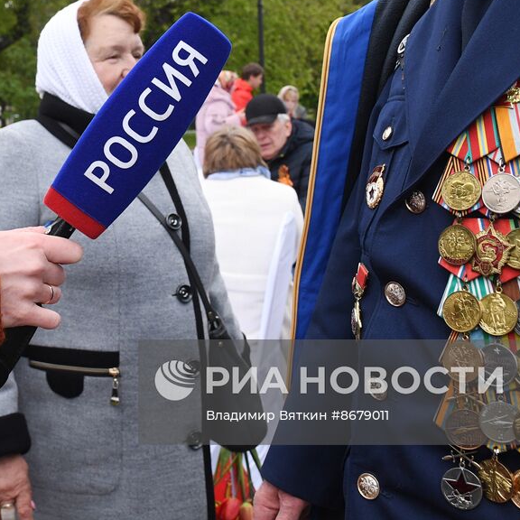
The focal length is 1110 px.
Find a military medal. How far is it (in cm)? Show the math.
Pixel: (358, 300)
Edges: (356, 338), (361, 263)
Apparent span = sqrt((361 - 356)**2 + (338 - 263)**2) = 75 px
Actual span ~ 6.2 cm
Depth = focal length * actual span / apparent span = 1110 * 6.2 / 75 = 91.8 cm
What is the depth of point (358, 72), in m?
1.015
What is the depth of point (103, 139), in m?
0.816
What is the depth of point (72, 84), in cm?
124.6
